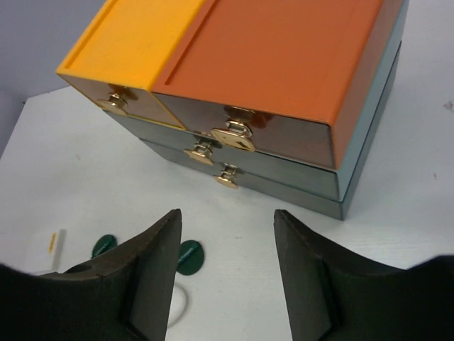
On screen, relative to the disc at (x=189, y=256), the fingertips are higher.
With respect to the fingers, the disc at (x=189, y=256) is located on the left.
